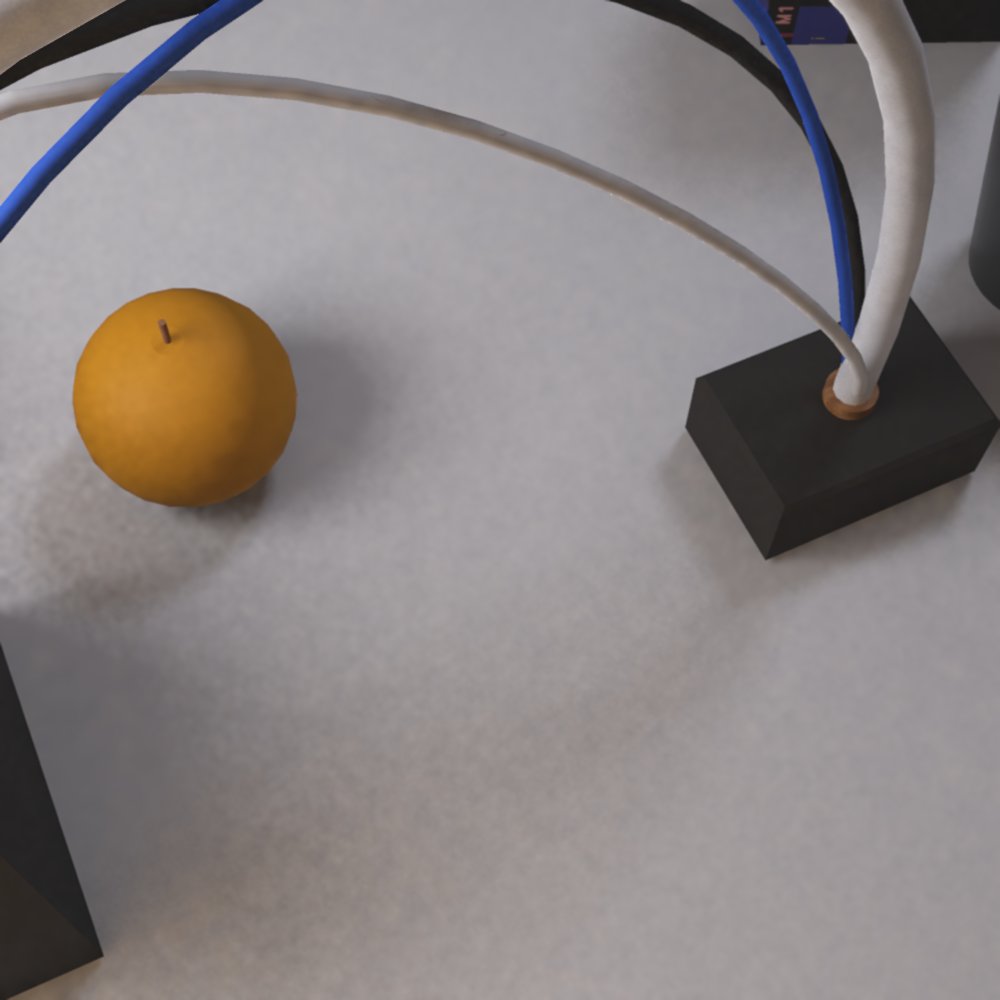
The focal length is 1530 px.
pixel [85, 951] distance to camera: 44.4 cm
pixel [808, 369] range from camera: 51.6 cm
pixel [118, 386] depth value: 47.9 cm
distance camera to pixel [500, 437]: 54.5 cm
farthest of pixel [819, 17] and pixel [676, 669]: pixel [819, 17]
measured distance pixel [118, 386] to pixel [500, 437]: 13.7 cm
